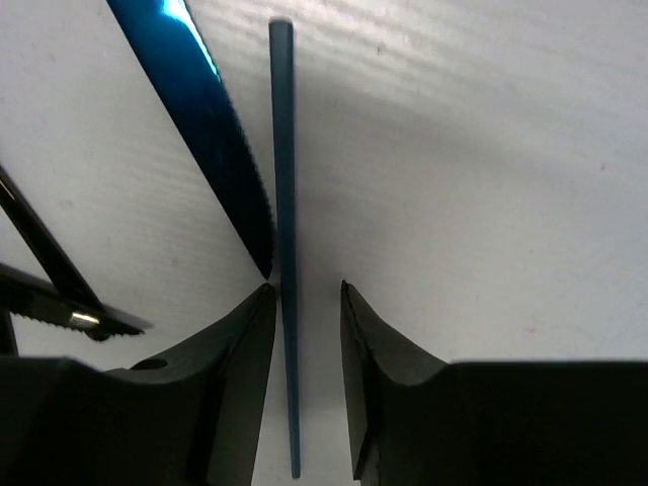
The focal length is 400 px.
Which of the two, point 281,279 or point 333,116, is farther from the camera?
point 281,279

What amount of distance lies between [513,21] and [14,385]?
14.3 cm

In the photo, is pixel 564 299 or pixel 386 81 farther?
pixel 564 299

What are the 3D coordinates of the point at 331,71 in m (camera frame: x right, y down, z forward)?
(0.002, -0.054, 0.121)

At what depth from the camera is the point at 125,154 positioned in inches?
5.02

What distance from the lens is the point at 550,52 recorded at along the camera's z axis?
122 millimetres

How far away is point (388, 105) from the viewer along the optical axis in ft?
0.412

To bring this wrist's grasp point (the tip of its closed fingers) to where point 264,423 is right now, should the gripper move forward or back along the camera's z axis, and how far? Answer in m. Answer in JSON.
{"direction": "forward", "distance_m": 0.025}

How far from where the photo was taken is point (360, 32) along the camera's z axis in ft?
0.385

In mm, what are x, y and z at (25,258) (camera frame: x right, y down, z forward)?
(-106, 3, 139)

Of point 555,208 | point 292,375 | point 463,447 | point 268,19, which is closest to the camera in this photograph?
point 463,447

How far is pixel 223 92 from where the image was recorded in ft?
0.395

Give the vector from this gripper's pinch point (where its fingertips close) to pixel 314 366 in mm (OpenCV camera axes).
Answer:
(2, 32, 14)

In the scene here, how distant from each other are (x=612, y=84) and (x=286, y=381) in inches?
6.24

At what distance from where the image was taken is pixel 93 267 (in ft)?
0.467

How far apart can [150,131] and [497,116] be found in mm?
112

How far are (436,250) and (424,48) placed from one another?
0.223 ft

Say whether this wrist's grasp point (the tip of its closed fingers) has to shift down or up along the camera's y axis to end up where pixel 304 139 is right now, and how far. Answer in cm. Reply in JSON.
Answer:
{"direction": "up", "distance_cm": 5.2}

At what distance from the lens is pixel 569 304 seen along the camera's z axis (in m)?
0.158

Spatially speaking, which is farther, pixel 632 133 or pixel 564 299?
pixel 564 299

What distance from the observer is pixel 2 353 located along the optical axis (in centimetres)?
15.3

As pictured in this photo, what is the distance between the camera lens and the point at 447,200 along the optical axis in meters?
0.139

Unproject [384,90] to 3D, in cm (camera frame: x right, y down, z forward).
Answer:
(1.9, -5.0, 12.4)

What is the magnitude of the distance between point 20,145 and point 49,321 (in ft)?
0.208

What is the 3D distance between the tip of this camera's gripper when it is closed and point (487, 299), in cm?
7.1

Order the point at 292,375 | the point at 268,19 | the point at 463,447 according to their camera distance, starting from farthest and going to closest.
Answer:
the point at 292,375 > the point at 268,19 > the point at 463,447
